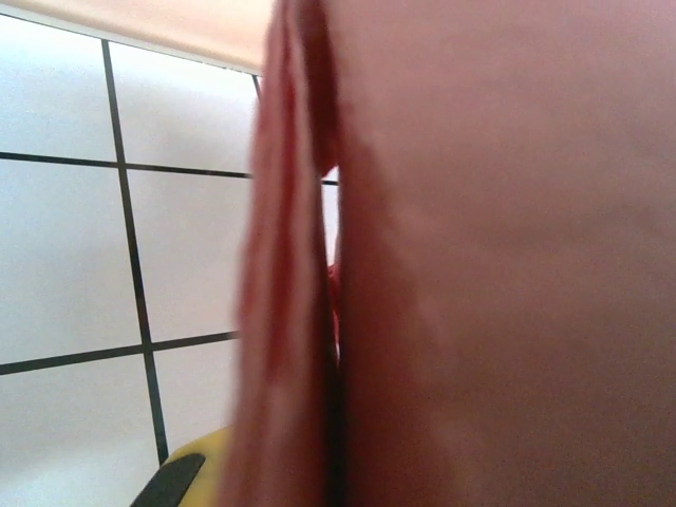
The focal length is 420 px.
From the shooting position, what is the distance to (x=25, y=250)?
0.175 metres

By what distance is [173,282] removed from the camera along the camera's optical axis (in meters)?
0.202

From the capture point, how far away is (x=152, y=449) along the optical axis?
163 millimetres

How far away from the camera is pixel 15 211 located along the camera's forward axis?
0.593 ft

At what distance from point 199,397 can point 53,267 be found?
84 millimetres

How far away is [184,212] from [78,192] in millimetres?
49

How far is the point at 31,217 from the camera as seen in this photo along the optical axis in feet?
0.600

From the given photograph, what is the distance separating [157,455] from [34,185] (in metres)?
0.134

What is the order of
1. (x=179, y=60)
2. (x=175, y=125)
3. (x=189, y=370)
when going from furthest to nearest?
(x=179, y=60) → (x=175, y=125) → (x=189, y=370)

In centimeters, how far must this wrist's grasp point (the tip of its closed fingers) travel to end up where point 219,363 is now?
11.5

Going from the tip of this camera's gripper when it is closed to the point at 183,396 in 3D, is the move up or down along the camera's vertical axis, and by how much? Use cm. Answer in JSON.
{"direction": "down", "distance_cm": 2.6}

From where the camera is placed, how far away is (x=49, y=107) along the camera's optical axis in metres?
0.214

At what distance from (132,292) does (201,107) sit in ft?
0.453

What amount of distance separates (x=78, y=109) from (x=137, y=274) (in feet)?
0.334

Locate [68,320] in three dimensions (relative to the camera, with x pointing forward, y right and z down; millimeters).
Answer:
(170, -110, 27)

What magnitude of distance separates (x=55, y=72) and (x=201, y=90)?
0.082 m

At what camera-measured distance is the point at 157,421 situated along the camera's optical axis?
16.9cm

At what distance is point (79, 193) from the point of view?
0.200m

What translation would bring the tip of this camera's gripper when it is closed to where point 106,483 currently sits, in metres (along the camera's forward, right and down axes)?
(0.057, -0.085, 0.049)

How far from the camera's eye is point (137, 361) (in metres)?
0.176

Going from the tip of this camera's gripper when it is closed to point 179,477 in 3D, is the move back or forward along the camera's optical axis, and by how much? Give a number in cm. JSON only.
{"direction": "back", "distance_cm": 3.6}

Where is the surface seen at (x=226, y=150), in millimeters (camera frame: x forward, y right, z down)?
(262, -69, -66)

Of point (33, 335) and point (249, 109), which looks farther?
point (249, 109)

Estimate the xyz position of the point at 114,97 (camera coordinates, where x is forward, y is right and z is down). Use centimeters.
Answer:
(23.8, -12.7, -9.1)

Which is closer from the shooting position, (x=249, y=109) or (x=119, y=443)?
(x=119, y=443)

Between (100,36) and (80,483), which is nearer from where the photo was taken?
(80,483)

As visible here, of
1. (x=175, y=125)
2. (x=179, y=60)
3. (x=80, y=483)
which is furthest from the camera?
(x=179, y=60)
